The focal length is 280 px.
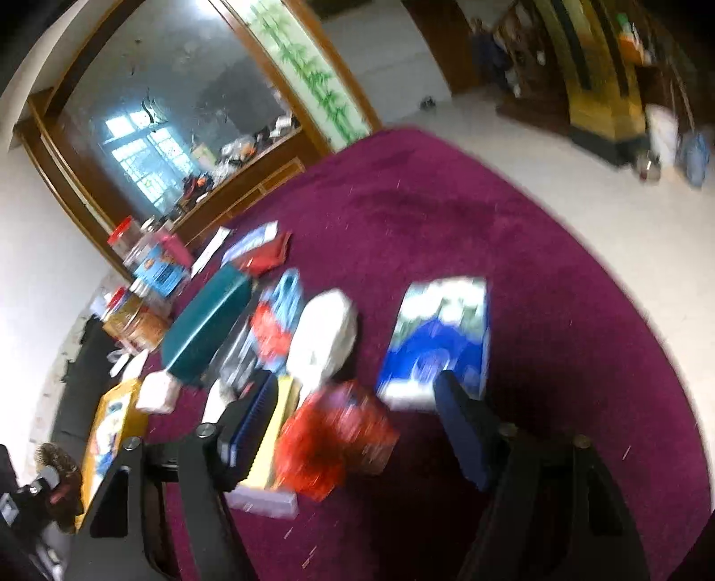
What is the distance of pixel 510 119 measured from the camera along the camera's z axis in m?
2.01

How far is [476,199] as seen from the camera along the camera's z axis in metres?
0.23

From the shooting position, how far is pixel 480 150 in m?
1.85

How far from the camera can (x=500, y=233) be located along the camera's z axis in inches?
7.60

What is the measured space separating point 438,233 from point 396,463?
19.2 cm

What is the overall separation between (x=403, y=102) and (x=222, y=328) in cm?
446.5

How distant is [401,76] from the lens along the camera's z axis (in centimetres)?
308.7

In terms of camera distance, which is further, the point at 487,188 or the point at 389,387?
the point at 487,188

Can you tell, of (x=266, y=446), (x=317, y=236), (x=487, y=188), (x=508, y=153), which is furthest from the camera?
(x=508, y=153)

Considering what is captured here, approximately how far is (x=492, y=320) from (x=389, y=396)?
79 millimetres

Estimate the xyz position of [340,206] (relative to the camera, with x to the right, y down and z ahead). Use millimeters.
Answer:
(-24, -138, 385)

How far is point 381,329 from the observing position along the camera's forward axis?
0.656 feet

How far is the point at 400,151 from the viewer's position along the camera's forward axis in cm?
42.2

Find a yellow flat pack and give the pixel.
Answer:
[272,443]

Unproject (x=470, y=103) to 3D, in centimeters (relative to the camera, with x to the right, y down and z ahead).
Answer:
(158.1, -273.7, 284.0)

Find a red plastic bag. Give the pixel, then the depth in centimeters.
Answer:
(330, 438), 12.9 centimeters

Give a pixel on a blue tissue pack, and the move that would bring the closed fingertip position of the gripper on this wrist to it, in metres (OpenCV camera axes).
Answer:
[439, 339], offset (0.043, -0.016, 0.012)

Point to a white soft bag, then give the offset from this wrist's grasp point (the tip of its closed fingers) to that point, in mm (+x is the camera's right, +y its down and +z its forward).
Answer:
(323, 339), offset (-22, -13, 39)

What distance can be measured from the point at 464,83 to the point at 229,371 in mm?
4962

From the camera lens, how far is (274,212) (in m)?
0.54

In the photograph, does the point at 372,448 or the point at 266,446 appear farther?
the point at 266,446
